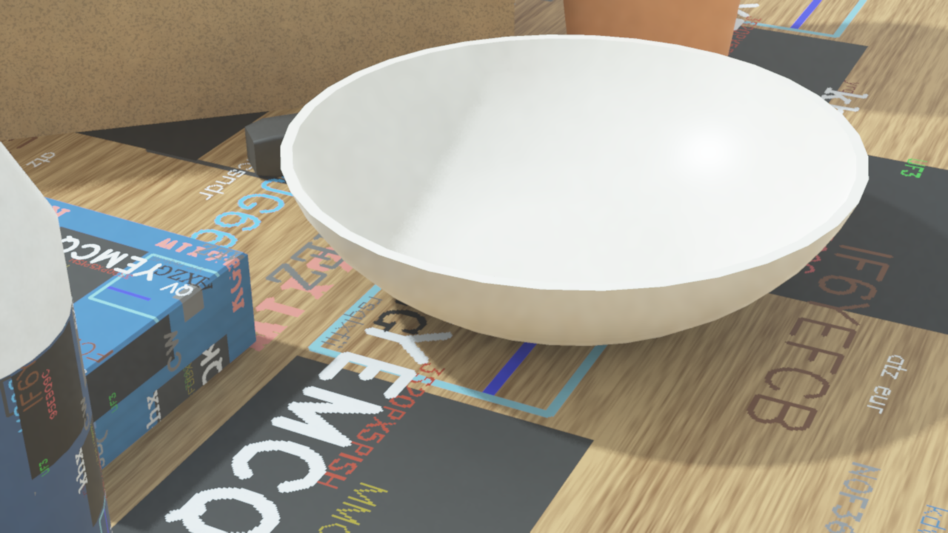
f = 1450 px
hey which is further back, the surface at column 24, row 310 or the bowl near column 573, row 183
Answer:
the bowl near column 573, row 183
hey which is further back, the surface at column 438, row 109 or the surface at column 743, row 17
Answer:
the surface at column 743, row 17
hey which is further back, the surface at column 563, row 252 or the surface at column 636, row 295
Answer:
the surface at column 563, row 252
